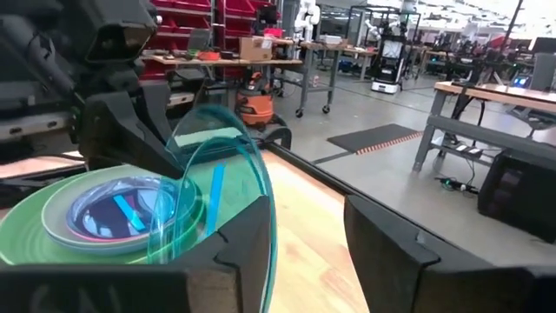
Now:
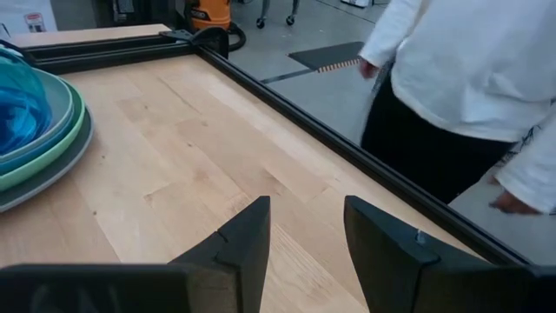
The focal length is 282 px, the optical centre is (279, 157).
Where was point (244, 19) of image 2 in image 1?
[284, 110]
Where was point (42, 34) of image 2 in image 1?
hidden
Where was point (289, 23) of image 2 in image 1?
[325, 112]
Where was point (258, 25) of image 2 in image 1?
[297, 115]
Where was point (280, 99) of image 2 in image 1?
[343, 184]
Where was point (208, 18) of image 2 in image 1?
[254, 112]
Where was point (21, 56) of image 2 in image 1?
hidden
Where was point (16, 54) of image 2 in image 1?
hidden
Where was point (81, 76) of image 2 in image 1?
hidden
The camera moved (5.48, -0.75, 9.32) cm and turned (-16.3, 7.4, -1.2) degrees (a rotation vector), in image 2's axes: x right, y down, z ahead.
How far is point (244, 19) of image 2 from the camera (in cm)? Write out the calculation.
Same point in image 1: (284, 110)
Lens distortion: small
Corrected for the turn = (284, 110) rotated by (16.3, -7.4, 1.2) degrees = (248, 20)
Disparity in x = 248 - 244 = 4 px, too small to triangulate
Depth by eye: about 367.4 cm
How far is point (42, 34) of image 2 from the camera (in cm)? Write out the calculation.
Same point in image 1: hidden, so can't triangulate
Depth by eye: about 53.0 cm
